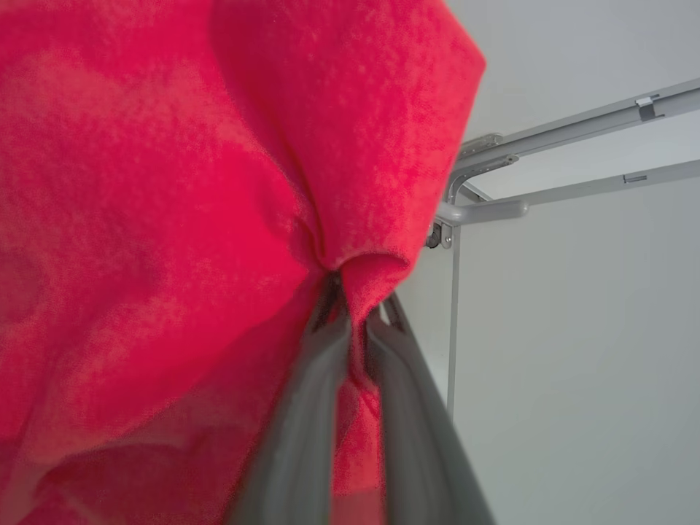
The z-distance from the camera to the surface at (488, 124) is 66.3 cm.
The camera is separated from the surface at (634, 336) by 54.8 cm.
The 3D distance between the surface at (629, 272) and the surface at (581, 270) comes to 7.6 cm.
In the real scene, the surface at (662, 319) and the surface at (634, 336) are separated by 4.8 cm, point to point.
The surface at (629, 272) sits 57.4 cm from the camera.
